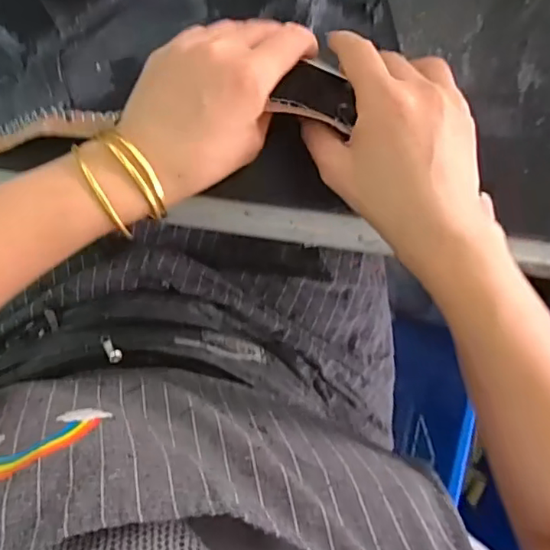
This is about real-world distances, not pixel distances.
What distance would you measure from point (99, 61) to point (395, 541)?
0.960 feet

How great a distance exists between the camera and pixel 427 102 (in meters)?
0.279

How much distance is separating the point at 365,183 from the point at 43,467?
19.7 centimetres

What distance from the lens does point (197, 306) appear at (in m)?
0.461

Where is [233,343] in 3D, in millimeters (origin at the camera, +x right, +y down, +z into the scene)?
(-36, 52, 446)

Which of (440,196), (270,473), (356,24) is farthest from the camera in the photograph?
(356,24)

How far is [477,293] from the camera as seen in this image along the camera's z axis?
0.948ft

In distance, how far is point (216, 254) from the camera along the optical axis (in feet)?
1.603

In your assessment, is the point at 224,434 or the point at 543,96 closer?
the point at 224,434

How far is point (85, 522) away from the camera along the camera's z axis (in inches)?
7.03

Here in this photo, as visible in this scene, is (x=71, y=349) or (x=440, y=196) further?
(x=71, y=349)

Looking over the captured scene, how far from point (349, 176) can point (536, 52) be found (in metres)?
0.189

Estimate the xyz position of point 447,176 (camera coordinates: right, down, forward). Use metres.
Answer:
(0.082, -0.050, 0.284)

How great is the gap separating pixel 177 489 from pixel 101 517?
2.7 centimetres

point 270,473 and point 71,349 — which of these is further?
point 71,349

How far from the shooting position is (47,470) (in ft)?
0.668

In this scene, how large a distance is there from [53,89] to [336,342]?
12.46 inches

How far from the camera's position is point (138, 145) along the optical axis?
0.259 metres

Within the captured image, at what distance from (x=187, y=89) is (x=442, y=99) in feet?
0.419

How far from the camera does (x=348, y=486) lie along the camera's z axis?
262 millimetres

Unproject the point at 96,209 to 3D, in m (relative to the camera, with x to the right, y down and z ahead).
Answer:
(-0.087, -0.032, 0.255)

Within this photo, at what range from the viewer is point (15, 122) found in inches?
12.18

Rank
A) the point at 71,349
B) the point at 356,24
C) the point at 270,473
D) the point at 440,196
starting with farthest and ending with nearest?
1. the point at 71,349
2. the point at 356,24
3. the point at 440,196
4. the point at 270,473
